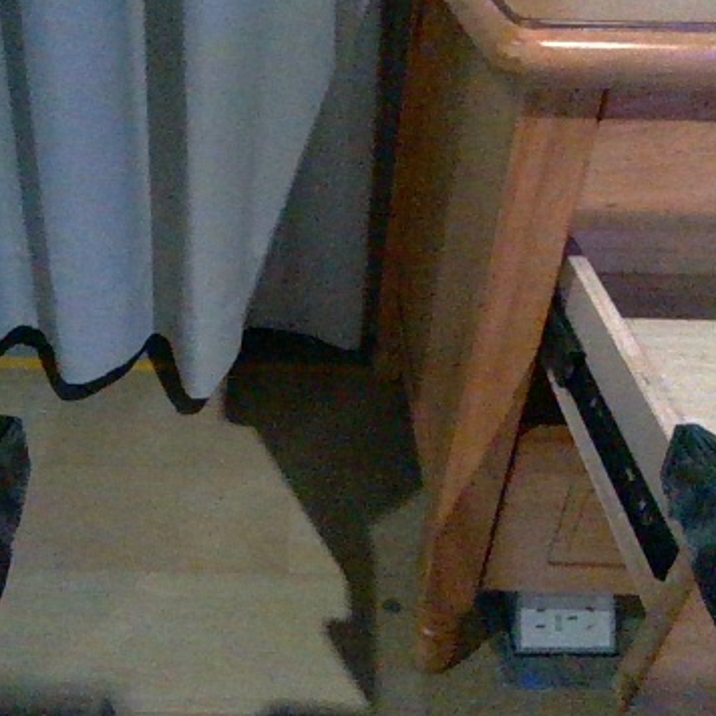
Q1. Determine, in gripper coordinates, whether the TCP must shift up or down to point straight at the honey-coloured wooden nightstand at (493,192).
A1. down

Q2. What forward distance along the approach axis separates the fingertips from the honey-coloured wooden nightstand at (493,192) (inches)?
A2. 11.9

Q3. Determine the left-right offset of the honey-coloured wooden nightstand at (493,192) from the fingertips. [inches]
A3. 4.2 to the right

